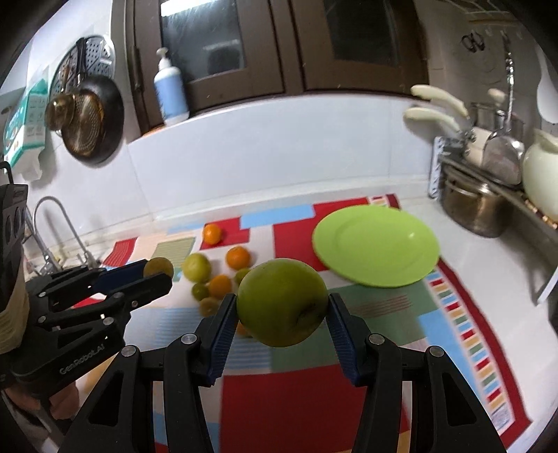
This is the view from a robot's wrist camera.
Is the spot at pixel 398,124 in front of the spot at pixel 324,409, as seen from the camera? Answer in JSON. Answer: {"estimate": false}
camera to the spot at pixel 335,394 longer than camera to the spot at pixel 256,58? Answer in JSON. Answer: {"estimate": false}
The spot at pixel 411,193 is how far from the camera in centimeters? Answer in JSON. Answer: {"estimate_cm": 46.4}
How far away does the spot at pixel 188,155 sit from the point where this was shot in centimeters? Answer in JSON. Answer: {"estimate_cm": 39.9}
What's the distance from my viewpoint to the spot at pixel 109,185 in centimeters? Answer in JSON. Answer: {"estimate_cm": 40.7}
The spot at pixel 335,394 to the spot at pixel 324,409, how far in centimeters? Answer in JSON. Answer: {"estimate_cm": 2.0}
